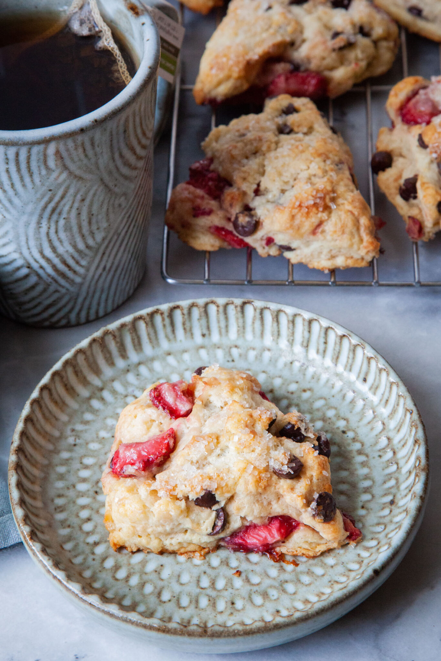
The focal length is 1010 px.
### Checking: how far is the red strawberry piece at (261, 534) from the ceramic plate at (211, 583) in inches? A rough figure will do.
About 1 inch.

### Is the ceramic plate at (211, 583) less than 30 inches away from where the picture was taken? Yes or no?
Yes.

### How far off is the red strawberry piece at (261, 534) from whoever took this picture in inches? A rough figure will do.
About 15 inches.

